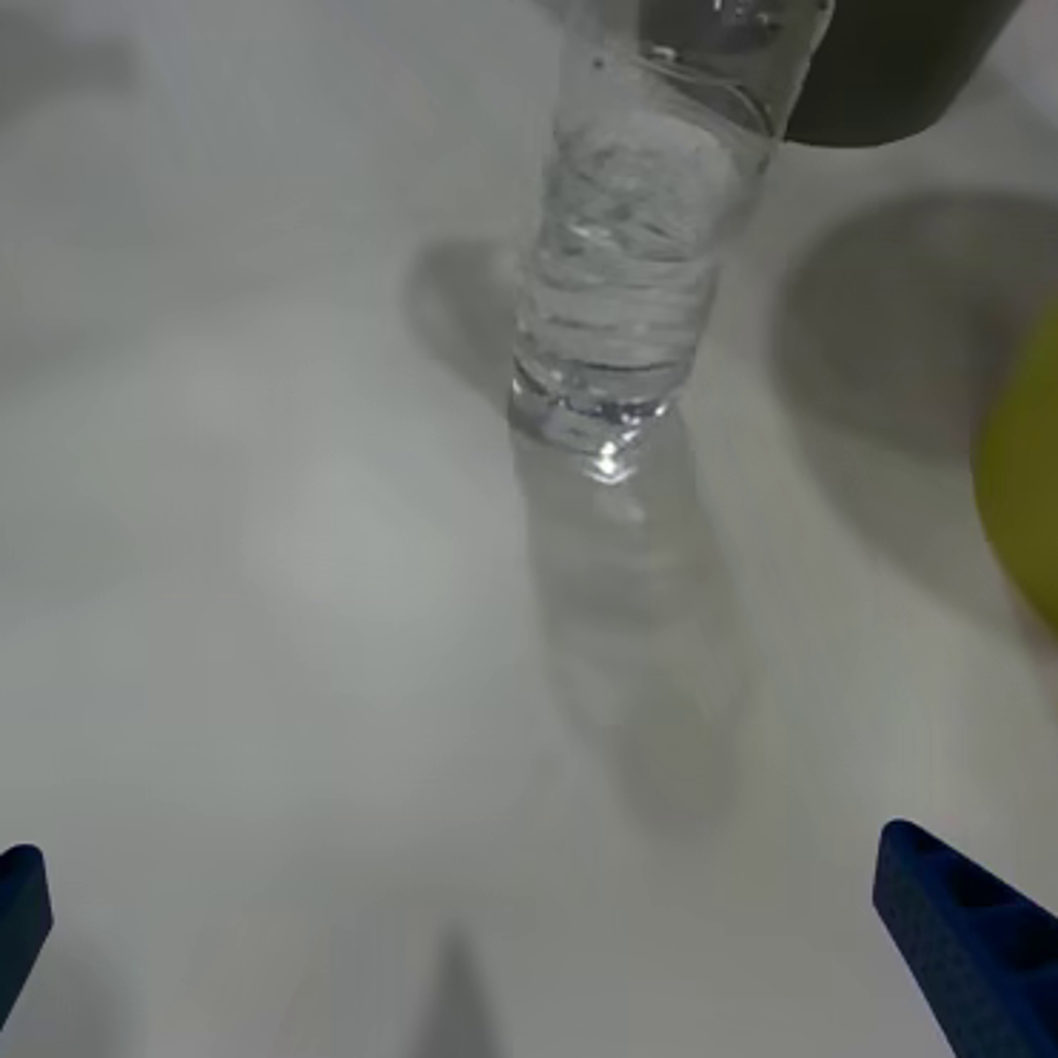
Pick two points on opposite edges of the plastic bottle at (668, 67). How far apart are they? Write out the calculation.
Physical size ≈ 6.1 cm
Opposite edges: (569, 28), (789, 116)
Size in pixels = sqrt((789 - 569)^2 + (116 - 28)^2) = 237 px
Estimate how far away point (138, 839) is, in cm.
30.3
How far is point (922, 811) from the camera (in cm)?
33.2
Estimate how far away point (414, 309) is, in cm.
41.7
